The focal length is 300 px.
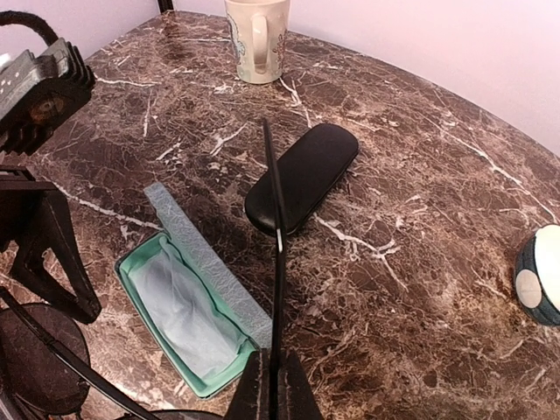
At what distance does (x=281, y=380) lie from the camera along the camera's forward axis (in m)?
0.073

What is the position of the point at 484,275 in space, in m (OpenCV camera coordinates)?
(0.238, 0.072, 0.274)

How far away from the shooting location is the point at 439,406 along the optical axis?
0.681ft

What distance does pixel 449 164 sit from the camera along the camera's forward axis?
35.6 centimetres

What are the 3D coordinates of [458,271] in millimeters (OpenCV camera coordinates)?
(203, 66, 278)

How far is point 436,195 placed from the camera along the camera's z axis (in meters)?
0.330

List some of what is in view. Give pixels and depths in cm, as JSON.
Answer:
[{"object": "mug", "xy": [256, 40], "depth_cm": 32.9}]

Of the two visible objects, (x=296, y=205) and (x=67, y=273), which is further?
(x=296, y=205)

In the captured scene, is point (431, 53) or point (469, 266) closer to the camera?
point (469, 266)

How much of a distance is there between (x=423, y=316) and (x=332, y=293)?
96mm

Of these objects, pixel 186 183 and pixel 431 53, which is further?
pixel 431 53

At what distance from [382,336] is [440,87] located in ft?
1.471

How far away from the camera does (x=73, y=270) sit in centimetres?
14.0

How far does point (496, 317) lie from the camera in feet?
0.812

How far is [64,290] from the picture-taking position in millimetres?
148

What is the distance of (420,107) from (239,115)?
28.5cm

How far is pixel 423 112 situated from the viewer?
0.413 metres

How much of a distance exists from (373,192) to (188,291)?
0.226 metres
